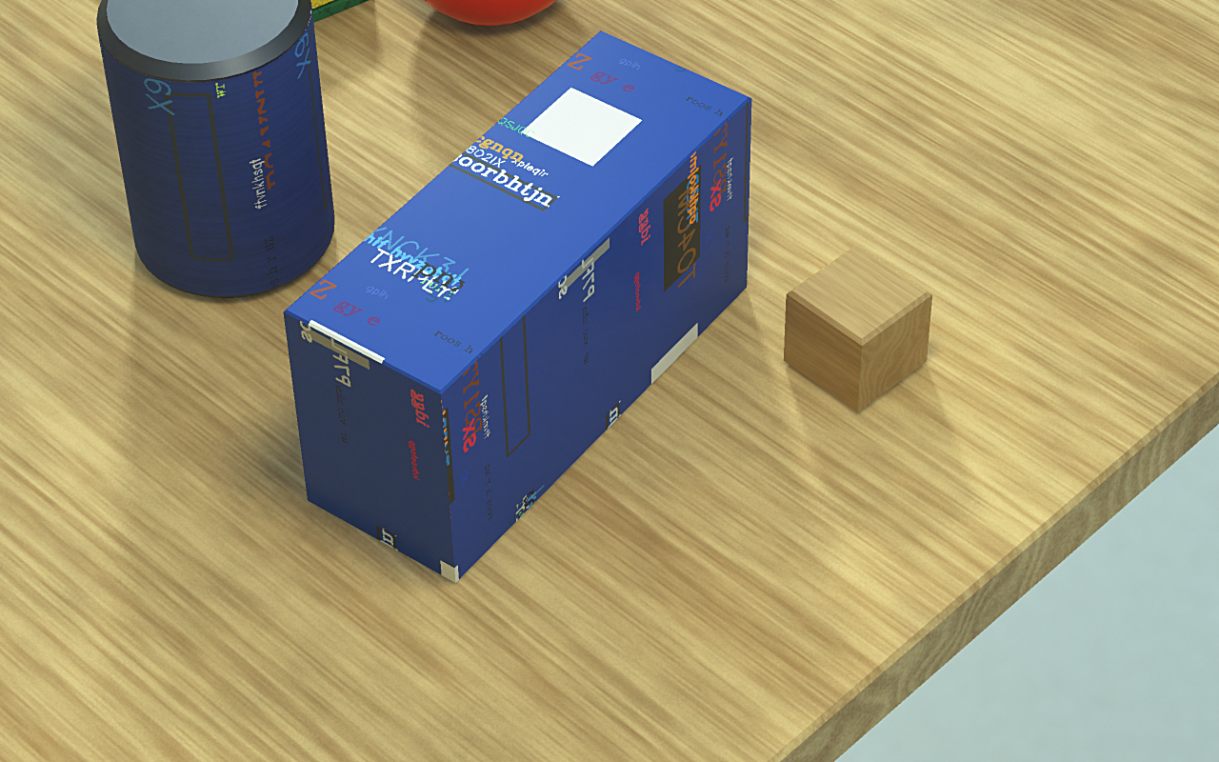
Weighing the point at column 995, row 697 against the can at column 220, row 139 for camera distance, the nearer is the can at column 220, row 139.
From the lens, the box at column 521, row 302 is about 95.0 centimeters away.
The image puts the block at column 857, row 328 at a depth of 101.9 centimeters.
